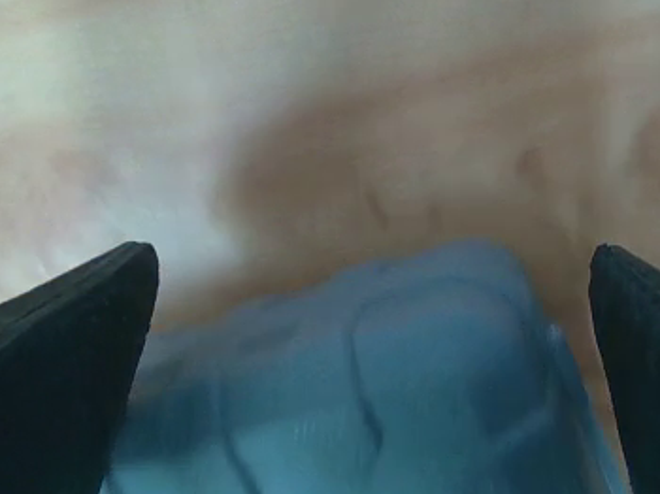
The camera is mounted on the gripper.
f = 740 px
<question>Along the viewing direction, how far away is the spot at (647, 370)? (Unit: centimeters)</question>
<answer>11 cm</answer>
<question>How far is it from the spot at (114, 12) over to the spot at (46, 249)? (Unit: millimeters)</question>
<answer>61 mm</answer>
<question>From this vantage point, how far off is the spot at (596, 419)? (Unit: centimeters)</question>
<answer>16 cm</answer>
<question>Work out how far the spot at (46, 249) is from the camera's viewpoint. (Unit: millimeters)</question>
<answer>183 mm</answer>
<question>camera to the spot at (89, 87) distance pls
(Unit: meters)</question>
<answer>0.16 m</answer>
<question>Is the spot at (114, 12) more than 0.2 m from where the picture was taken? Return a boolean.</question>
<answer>False</answer>
